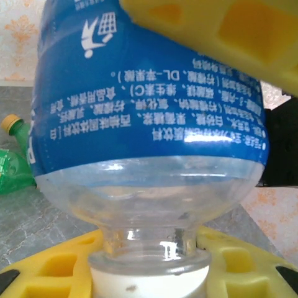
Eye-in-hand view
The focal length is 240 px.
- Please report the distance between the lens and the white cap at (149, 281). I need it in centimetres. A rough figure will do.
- About 5 centimetres.
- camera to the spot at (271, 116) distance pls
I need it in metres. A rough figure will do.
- Roughly 0.12 metres from the viewpoint.
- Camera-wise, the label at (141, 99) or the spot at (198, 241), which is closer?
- It looks like the label at (141, 99) is nearer.
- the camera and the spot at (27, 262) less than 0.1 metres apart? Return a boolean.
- true
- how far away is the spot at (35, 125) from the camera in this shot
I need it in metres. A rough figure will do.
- 0.07 metres or so.
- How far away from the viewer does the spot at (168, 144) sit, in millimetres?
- Estimated at 50 millimetres.
